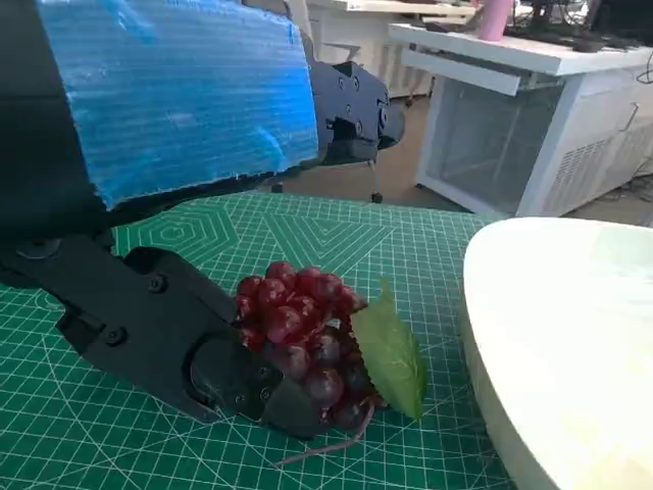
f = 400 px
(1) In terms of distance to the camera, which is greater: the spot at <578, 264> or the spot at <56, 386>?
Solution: The spot at <578, 264>, by depth.
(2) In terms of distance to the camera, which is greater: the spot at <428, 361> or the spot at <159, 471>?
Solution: The spot at <428, 361>, by depth.
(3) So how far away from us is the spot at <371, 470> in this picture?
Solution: 19 centimeters or so.
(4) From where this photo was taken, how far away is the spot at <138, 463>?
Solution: 19 centimeters.
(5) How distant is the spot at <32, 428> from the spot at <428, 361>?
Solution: Around 22 centimeters.
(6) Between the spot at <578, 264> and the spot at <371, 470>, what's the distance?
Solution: 21 centimeters
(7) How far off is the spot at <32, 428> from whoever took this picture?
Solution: The depth is 20 centimeters.
